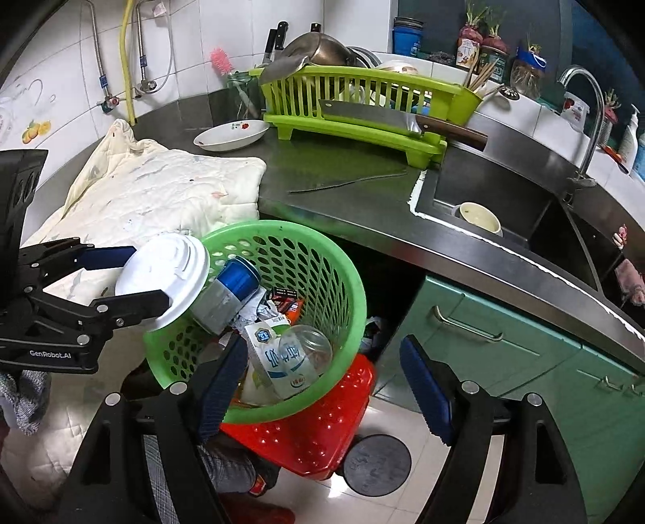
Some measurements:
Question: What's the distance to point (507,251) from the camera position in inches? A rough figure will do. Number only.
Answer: 11

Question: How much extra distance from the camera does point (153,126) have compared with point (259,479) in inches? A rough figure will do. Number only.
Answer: 5

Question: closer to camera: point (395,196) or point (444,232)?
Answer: point (444,232)

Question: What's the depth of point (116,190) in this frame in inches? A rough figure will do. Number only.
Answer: 15

